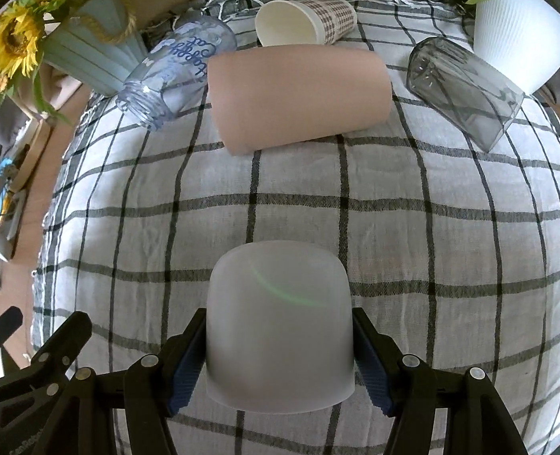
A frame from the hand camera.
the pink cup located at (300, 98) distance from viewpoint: 12.4cm.
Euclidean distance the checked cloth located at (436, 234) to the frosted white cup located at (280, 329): 11.8cm.
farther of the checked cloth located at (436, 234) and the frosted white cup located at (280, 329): The checked cloth.
